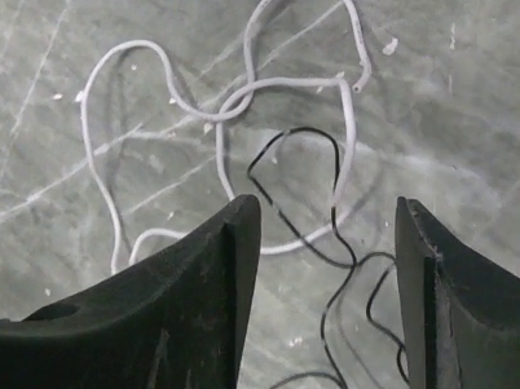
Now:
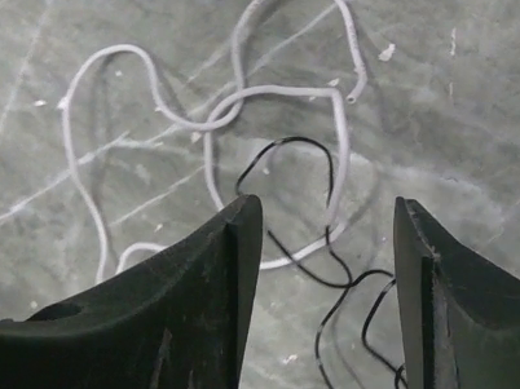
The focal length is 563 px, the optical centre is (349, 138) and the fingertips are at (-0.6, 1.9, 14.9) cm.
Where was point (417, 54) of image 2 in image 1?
[418, 49]
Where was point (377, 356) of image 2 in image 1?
[381, 328]
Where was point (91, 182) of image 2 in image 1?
[106, 172]
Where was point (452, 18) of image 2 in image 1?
[451, 14]
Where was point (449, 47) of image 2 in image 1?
[449, 41]
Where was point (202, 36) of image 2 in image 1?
[215, 32]
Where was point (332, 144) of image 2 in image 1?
[338, 133]
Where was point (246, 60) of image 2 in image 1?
[256, 54]
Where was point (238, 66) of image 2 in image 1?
[249, 60]
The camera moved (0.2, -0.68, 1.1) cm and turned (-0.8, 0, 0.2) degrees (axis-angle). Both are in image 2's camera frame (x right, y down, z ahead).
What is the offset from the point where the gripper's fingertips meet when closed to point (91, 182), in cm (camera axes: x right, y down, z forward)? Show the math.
In image 1: (106, 172)
Lens distortion: small
Corrected for the turn = (106, 172) rotated by (0.8, 0, -0.2) degrees = (106, 165)
Parallax in y = 165 - 182 = -17 px
Pixels from centre = 165 - 138 = 27 px
Depth = (focal length * move down - pixels from centre * move ahead) / parallax = (563 * (-0.68) - 27 * 1.1) / (-17) = (-382.84 - 29.7) / (-17) = -412.54 / (-17) = 24.3 cm
Right of the camera = (x - centre x) * depth / focal length = (91 - 349) * 24.3 / 563 = -11.1 cm
Down from the camera = (y - centre y) * depth / focal length = (182 - 138) * 24.3 / 563 = 1.9 cm
Offset = (right, down, depth) - fingertips = (-11.1, 1.9, 24.3) - (-0.6, 1.9, 14.9) = (-10.5, 0.0, 9.4) cm
Between the fingers? no
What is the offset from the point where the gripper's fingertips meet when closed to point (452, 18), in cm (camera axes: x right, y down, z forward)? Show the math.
In image 1: (451, 14)
Lens distortion: small
Corrected for the turn = (451, 14) rotated by (0.8, 0, -0.2) degrees = (451, 5)
Parallax in y = 5 - 18 = -13 px
Pixels from centre = 5 - 138 = -133 px
Depth = (focal length * move down - pixels from centre * move ahead) / parallax = (563 * (-0.68) - (-133) * 1.1) / (-13) = (-382.84 - (-146.3)) / (-13) = -236.54 / (-13) = 18.2 cm
Right of the camera = (x - centre x) * depth / focal length = (452 - 349) * 18.2 / 563 = 3.3 cm
Down from the camera = (y - centre y) * depth / focal length = (18 - 138) * 18.2 / 563 = -3.9 cm
Offset = (right, down, depth) - fingertips = (3.3, -3.9, 18.2) - (-0.6, 1.9, 14.9) = (3.9, -5.8, 3.3) cm
Between the fingers? no
